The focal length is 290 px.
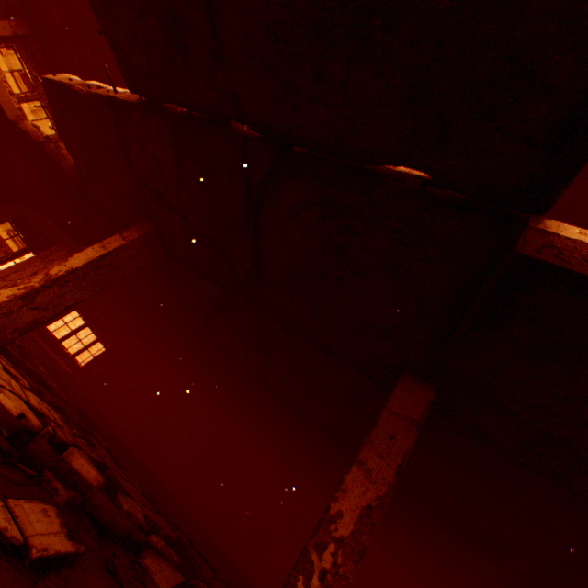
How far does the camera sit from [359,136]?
2127mm

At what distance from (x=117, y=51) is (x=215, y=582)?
644 centimetres

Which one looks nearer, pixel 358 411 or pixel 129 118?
pixel 129 118

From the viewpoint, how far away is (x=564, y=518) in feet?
10.7

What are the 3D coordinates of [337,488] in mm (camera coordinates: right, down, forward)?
(376, 1673, 2531)

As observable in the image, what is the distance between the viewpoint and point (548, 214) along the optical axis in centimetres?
418

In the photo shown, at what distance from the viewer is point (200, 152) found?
3.35 m

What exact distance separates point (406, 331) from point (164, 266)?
520 cm

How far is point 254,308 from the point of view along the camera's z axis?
4793 millimetres

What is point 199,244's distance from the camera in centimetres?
465

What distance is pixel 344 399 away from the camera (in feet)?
15.2

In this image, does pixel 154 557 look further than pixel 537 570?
No

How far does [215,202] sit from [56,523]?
3384 millimetres

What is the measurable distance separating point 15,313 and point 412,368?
17.3ft

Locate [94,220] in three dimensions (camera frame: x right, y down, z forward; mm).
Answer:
(-4989, -1823, 7340)

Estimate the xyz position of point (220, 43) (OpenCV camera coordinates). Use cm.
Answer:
(-56, -190, 223)

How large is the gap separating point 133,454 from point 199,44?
8952 mm

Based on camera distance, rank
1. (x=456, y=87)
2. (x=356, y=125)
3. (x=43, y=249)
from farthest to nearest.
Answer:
(x=43, y=249)
(x=356, y=125)
(x=456, y=87)

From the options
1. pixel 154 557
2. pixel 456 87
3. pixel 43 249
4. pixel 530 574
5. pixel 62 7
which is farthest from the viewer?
pixel 43 249

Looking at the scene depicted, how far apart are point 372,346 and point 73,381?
10927mm

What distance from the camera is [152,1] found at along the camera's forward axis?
2.33m

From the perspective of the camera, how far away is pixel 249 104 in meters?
2.53

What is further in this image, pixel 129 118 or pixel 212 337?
pixel 212 337
